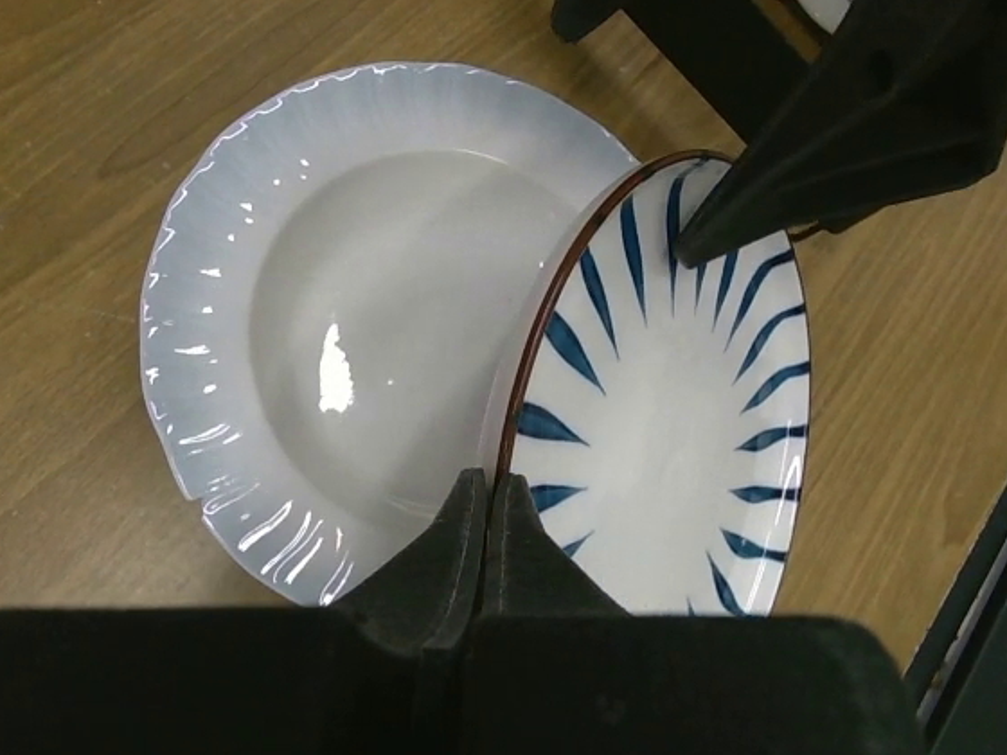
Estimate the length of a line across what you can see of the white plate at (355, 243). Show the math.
Real size: about 18.6 cm
Opposite edges: (216, 537), (464, 66)
Size in pixels = sqrt((464 - 216)^2 + (537 - 66)^2) = 532 px
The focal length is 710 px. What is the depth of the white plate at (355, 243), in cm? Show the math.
Distance = focal length * real size / size in pixels = 710 * 18.6 / 532 = 24.8 cm
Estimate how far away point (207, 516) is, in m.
0.21
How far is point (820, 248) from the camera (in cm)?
35.6
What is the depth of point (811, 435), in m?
0.34
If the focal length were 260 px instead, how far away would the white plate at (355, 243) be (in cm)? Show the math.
Distance = focal length * real size / size in pixels = 260 * 18.6 / 532 = 9.1 cm
